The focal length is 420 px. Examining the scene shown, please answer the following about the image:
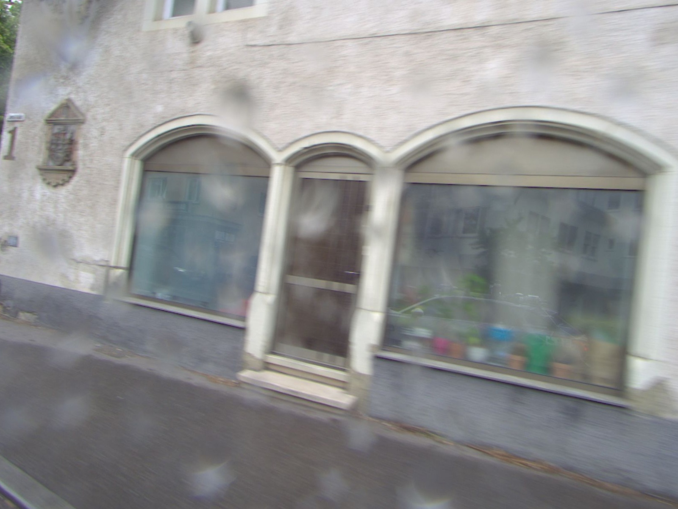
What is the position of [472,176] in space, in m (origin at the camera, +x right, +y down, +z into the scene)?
(1.27, -0.71, 3.98)

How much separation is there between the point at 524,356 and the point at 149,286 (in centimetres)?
489

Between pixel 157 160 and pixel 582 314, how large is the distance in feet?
17.3

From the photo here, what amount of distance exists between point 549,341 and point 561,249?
83cm

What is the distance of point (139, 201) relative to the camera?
5.66 metres

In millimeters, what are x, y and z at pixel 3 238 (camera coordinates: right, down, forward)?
(-5132, -235, 6464)

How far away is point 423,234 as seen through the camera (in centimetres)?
445

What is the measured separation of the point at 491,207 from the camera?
12.9ft

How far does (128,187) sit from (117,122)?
0.86 meters

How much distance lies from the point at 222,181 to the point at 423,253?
2886mm

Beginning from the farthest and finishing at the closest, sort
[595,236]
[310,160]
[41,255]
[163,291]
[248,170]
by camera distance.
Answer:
[41,255], [163,291], [248,170], [310,160], [595,236]

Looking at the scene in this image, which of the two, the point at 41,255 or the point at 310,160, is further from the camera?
the point at 41,255

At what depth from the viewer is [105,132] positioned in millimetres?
5739

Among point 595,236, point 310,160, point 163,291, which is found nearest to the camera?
point 595,236

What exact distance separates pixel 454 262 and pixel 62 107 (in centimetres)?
585

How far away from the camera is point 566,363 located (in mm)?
3564

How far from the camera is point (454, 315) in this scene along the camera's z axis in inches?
169

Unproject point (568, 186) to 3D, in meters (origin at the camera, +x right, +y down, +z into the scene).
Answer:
(2.00, -0.57, 3.64)

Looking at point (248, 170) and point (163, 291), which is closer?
point (248, 170)

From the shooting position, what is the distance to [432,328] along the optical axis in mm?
4275

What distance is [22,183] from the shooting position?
251 inches

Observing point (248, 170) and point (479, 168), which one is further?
point (248, 170)

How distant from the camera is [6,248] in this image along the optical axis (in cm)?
640
